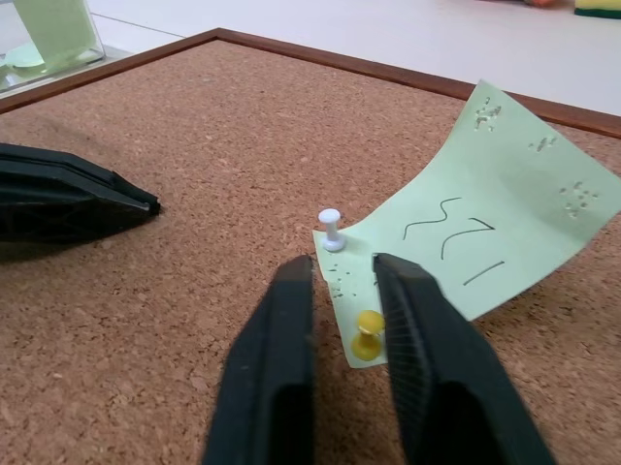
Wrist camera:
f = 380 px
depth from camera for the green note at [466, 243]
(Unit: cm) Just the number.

11.2

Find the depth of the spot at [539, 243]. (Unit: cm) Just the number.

9.9

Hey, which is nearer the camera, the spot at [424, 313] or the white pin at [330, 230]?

spot at [424, 313]

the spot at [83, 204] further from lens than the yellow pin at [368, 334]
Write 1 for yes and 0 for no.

1

